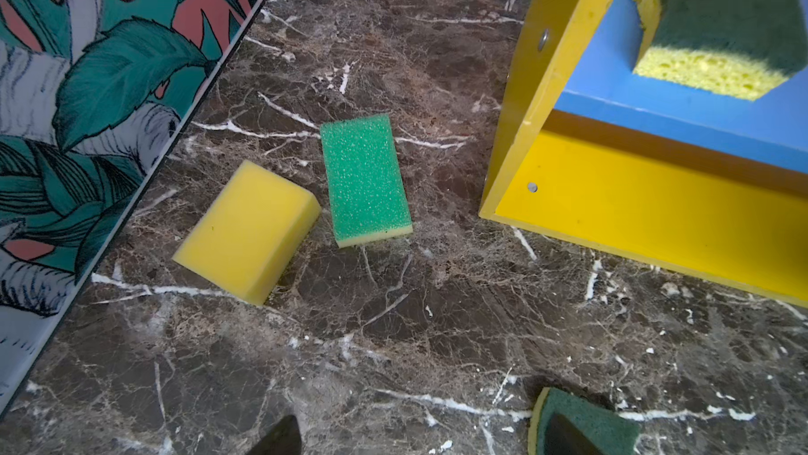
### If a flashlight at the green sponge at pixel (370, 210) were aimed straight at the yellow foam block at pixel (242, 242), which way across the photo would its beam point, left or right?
left

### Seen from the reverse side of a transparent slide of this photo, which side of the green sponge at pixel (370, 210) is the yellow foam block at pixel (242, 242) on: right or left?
right

